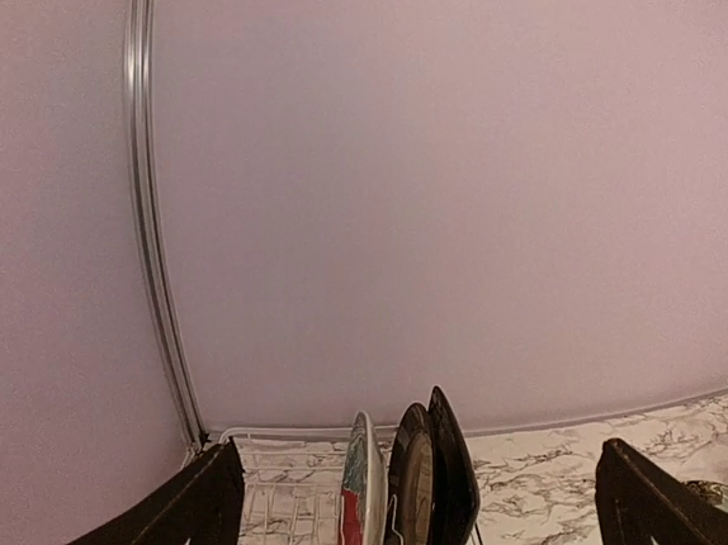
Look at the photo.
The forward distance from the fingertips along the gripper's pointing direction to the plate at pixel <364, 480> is 0.162 m.
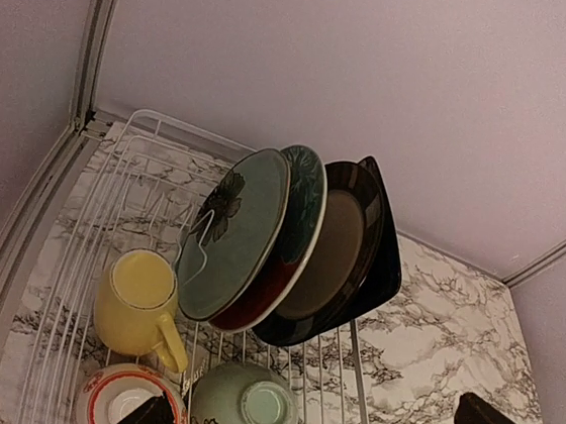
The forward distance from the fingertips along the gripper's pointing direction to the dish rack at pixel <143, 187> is 0.374 m.
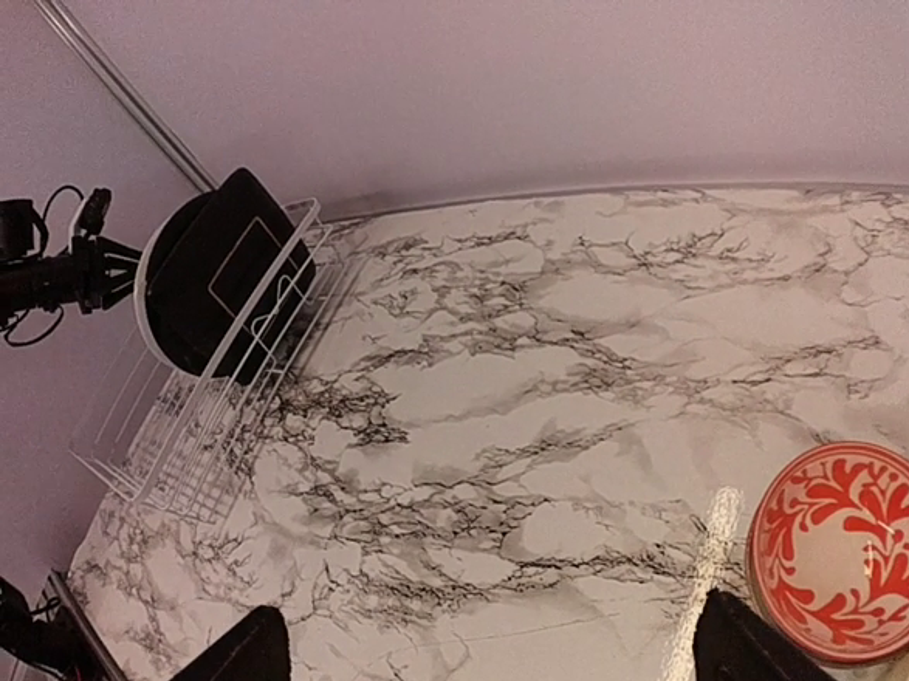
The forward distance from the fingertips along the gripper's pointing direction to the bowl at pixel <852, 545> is 0.111 m.
